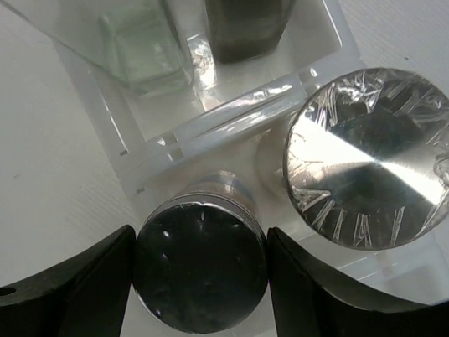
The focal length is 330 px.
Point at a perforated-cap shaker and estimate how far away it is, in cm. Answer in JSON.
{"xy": [200, 272], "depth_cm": 12.8}
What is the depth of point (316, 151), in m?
0.121
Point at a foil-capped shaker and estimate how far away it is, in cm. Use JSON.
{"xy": [374, 155], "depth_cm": 12.0}
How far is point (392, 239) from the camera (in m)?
0.124
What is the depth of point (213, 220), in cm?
12.6
